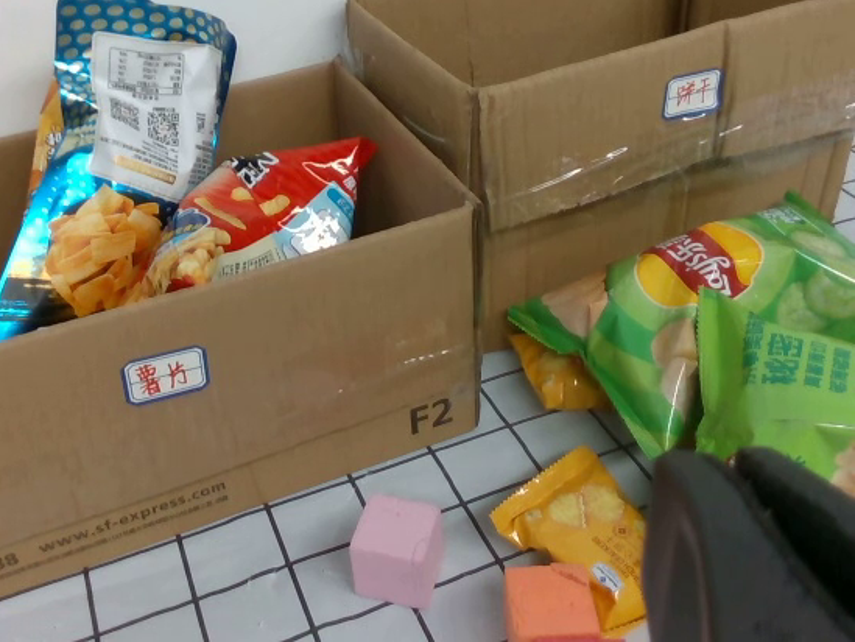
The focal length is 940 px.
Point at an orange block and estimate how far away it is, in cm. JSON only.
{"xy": [548, 599], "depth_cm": 40.8}
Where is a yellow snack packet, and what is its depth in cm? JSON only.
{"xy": [572, 513], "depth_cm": 45.3}
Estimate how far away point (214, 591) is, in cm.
47.3
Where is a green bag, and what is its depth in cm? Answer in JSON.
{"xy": [777, 385], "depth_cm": 41.9}
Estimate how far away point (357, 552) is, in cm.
44.6
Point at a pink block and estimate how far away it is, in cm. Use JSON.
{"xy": [396, 547], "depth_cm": 44.2}
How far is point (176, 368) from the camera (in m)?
0.434
